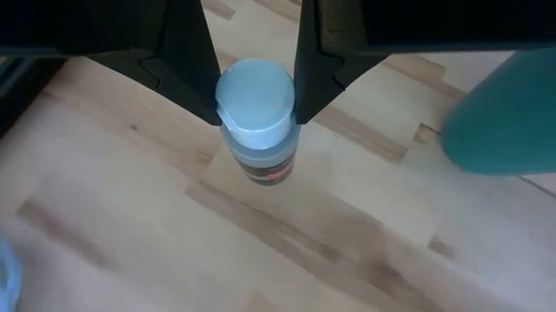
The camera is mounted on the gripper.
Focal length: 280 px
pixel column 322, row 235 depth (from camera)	207 millimeters
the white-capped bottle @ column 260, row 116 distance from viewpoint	90 millimeters
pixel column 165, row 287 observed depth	196 millimeters
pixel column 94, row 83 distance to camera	227 millimeters
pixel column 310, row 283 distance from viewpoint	200 millimeters
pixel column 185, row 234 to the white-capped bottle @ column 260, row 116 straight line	147 millimeters
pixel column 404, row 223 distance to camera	211 millimeters
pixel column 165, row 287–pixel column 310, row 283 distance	101 millimeters
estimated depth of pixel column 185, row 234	204 millimeters
